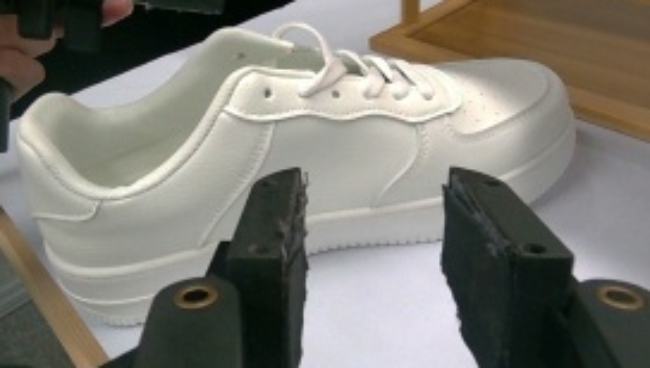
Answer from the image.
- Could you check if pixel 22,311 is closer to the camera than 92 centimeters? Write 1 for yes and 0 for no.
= 0
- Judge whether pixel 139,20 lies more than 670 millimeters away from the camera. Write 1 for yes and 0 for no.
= 1
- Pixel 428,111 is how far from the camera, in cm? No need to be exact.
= 24
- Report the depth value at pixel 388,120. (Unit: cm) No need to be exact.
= 23
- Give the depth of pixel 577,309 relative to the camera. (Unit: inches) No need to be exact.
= 3
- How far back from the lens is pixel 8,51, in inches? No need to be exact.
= 10
